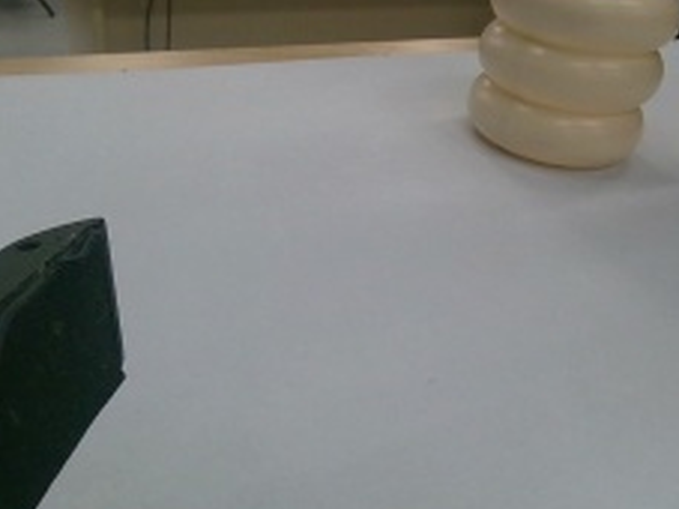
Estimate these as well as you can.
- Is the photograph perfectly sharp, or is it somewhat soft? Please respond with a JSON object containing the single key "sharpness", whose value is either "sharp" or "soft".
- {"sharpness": "soft"}
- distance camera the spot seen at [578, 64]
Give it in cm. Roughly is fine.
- 32 cm
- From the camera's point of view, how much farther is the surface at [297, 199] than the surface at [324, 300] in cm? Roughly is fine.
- 6 cm
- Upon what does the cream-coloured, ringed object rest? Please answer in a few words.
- On a pale, flat surface
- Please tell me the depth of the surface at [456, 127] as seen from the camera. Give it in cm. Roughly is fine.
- 39 cm
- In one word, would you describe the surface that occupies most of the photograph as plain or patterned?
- Plain
